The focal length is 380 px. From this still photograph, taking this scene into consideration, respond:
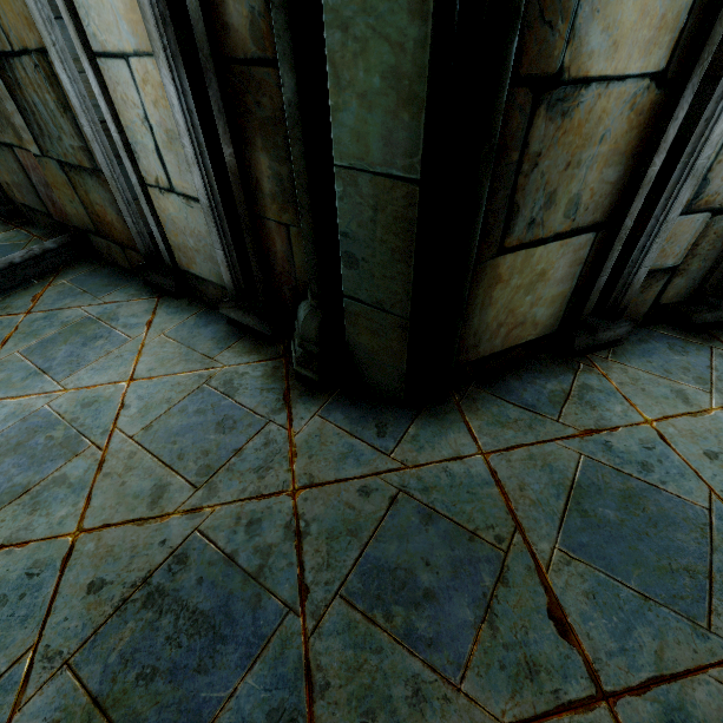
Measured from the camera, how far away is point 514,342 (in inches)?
86.2

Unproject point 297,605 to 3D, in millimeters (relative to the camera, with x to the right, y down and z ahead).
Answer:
(-239, 922, 1419)

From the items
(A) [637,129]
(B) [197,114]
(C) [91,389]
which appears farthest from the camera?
(C) [91,389]

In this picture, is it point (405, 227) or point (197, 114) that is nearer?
point (405, 227)

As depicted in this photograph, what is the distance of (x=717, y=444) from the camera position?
6.17ft

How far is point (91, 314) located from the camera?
2856mm

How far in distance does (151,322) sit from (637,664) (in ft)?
10.4

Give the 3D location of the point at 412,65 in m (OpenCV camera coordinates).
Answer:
(0.15, -0.85, 1.10)

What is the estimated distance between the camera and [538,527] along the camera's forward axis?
5.26ft

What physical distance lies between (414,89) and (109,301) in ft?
9.32

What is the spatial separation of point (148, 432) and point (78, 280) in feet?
6.66

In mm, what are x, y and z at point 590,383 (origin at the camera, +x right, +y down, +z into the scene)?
(1350, 134, 2204)

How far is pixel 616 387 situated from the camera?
218cm

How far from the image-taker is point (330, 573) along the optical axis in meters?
1.50

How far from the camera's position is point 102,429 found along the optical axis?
206 centimetres

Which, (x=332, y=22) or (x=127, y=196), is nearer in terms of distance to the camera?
(x=332, y=22)

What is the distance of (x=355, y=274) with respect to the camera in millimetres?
1700

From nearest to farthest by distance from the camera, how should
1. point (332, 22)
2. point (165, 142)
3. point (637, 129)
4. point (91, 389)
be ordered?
point (332, 22) → point (637, 129) → point (165, 142) → point (91, 389)

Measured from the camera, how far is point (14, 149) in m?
3.23

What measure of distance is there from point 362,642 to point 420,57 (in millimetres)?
1881

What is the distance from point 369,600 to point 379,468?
1.85ft

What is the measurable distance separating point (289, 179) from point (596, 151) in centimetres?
132

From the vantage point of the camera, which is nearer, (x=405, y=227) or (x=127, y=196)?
(x=405, y=227)
